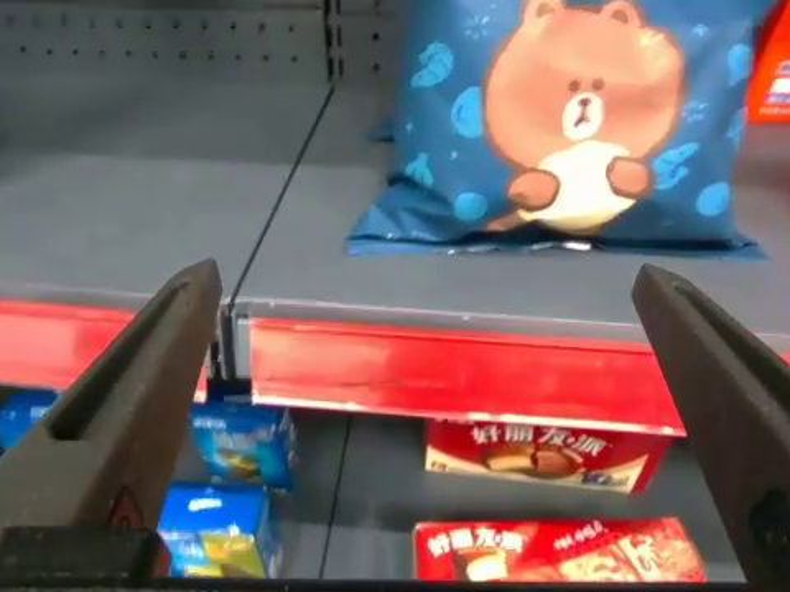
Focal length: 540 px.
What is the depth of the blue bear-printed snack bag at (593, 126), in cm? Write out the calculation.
Physical size ≈ 16.2 cm
Endpoints: (394, 126), (743, 126)
Size in the image = 743 − 394 = 349 px
Depth = focal length × physical size ÷ size in the image = 540 × 16.2 ÷ 349 = 25.1 cm
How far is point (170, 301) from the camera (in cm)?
10.6
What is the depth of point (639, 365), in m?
0.235
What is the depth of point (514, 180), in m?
0.255
